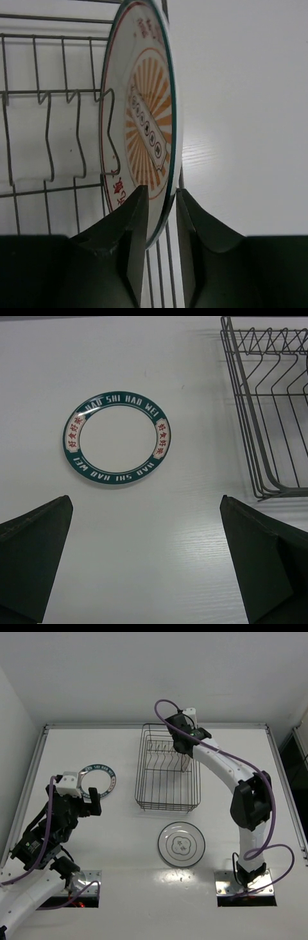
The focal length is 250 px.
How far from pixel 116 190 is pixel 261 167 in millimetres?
243

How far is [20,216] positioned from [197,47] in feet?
1.032

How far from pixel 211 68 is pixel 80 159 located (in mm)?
218

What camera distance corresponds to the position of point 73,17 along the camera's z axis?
31.4 centimetres

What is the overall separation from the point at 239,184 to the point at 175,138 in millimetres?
260

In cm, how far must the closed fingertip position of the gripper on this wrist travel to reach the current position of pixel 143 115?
5.5

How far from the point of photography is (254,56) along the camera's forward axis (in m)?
0.375

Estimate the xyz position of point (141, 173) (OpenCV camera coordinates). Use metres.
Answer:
(-0.009, 0.014, 0.179)

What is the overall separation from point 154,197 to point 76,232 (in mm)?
188

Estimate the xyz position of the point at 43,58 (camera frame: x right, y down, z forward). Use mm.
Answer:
(-130, -113, 304)

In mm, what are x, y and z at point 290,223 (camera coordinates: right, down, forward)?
(212, 107, 379)

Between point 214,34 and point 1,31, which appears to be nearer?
point 1,31

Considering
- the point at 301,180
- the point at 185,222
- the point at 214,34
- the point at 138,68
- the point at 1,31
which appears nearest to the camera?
the point at 185,222

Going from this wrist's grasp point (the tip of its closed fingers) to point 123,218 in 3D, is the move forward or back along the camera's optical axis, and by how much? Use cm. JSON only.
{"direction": "back", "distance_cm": 5.4}

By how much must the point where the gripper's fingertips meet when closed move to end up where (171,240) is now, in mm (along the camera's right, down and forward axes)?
(19, 91, 184)

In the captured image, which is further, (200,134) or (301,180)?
(301,180)

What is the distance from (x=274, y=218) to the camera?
37.3 cm

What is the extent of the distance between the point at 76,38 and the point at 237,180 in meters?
0.285

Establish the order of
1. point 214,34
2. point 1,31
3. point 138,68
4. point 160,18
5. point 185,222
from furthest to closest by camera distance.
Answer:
1. point 214,34
2. point 1,31
3. point 138,68
4. point 160,18
5. point 185,222

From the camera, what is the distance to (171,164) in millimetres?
134

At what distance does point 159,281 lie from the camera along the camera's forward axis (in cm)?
32.8

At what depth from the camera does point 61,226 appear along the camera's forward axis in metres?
0.303

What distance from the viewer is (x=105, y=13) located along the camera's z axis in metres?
0.323

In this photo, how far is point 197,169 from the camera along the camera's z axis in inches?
13.62

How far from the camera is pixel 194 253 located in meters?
0.066

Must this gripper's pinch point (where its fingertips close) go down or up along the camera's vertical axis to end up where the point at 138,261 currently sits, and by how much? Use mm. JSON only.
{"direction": "down", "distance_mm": 21}
